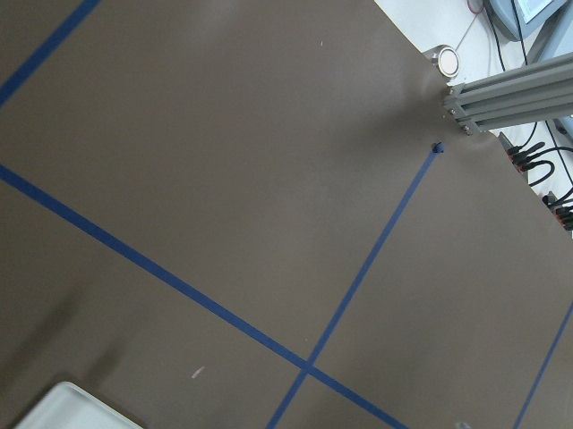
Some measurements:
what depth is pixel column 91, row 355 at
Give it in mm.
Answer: 376
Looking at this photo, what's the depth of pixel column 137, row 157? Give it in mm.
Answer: 388
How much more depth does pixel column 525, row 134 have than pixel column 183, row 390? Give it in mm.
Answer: 338
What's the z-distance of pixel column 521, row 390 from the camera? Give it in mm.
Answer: 644
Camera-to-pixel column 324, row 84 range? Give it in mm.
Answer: 473
